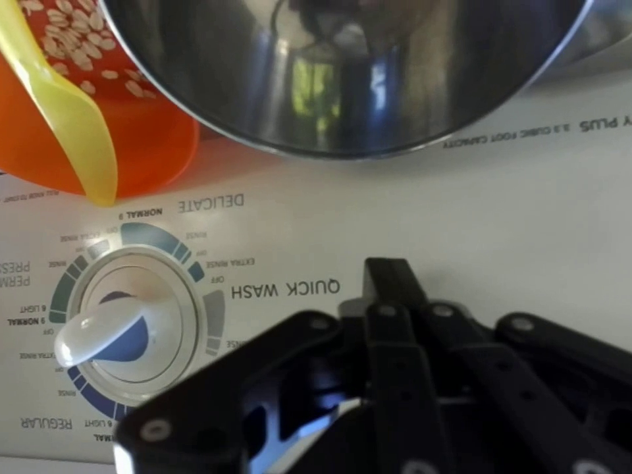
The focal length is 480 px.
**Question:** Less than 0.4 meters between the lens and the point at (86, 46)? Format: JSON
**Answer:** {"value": true}

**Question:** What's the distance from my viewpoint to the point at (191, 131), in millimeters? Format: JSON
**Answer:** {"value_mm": 187}

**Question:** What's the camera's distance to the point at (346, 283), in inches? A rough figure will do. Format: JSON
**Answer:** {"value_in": 8}

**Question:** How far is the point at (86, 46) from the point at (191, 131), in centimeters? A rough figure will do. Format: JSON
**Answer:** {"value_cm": 7}

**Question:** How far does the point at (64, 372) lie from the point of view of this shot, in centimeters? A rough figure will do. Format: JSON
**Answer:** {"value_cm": 23}

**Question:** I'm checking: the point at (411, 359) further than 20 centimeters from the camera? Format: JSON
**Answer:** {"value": false}

